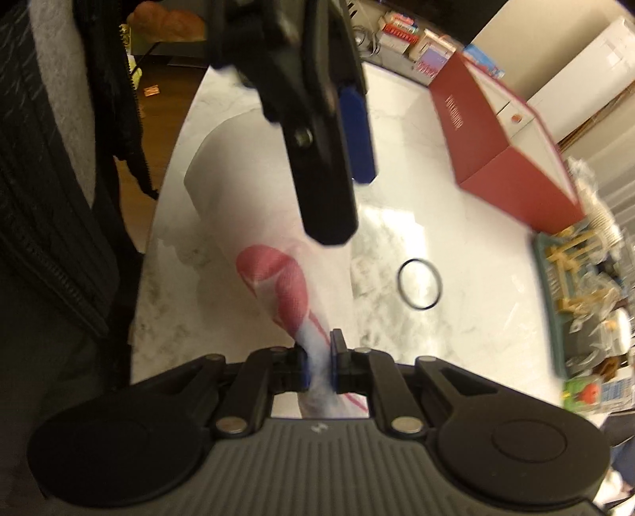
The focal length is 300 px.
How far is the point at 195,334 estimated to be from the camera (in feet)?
0.678

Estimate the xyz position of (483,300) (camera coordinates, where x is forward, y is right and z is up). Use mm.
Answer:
(331, 202, -32)

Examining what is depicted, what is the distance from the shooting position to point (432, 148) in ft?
1.309

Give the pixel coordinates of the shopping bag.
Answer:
(254, 222)

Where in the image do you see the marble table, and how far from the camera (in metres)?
(456,222), 0.358 metres

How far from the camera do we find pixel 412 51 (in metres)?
1.303

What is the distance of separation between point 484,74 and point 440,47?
130.2cm

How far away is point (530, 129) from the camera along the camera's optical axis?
47.2 cm

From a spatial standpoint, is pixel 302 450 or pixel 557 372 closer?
pixel 302 450

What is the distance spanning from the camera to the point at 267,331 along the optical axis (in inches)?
8.94

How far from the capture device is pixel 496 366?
1.006 ft

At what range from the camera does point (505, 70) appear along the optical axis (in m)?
1.395

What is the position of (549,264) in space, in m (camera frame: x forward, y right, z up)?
(0.410, 0.402, 0.018)

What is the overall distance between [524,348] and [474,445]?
0.399 m

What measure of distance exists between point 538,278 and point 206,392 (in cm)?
52.2

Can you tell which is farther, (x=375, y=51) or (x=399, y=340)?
(x=375, y=51)

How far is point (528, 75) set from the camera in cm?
136.9

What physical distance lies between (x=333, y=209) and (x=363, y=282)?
0.569 ft

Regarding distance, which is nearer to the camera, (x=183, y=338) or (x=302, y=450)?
(x=302, y=450)
